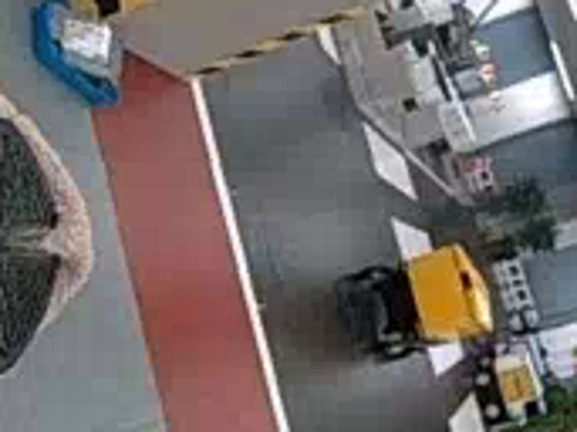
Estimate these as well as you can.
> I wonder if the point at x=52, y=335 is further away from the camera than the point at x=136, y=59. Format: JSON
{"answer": false}
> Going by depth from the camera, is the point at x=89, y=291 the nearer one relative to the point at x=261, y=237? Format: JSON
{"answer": true}
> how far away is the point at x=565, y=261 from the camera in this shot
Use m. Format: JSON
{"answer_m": 13.72}
